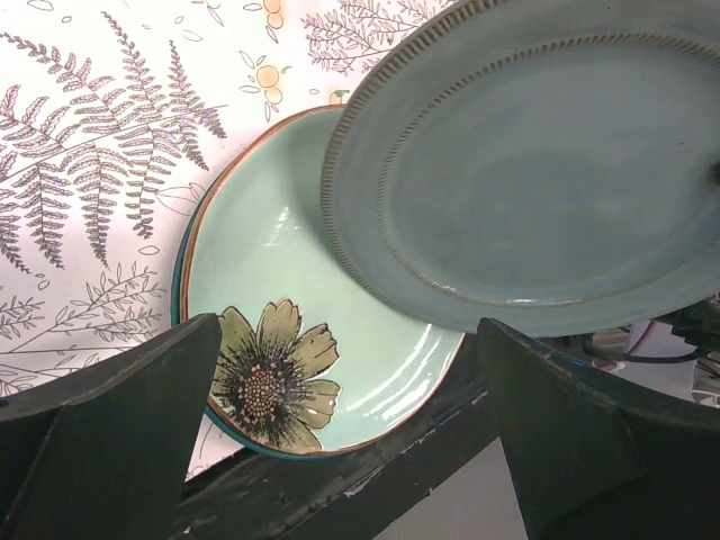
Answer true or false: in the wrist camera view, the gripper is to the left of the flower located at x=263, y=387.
False.
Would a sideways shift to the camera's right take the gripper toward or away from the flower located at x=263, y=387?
Away from.
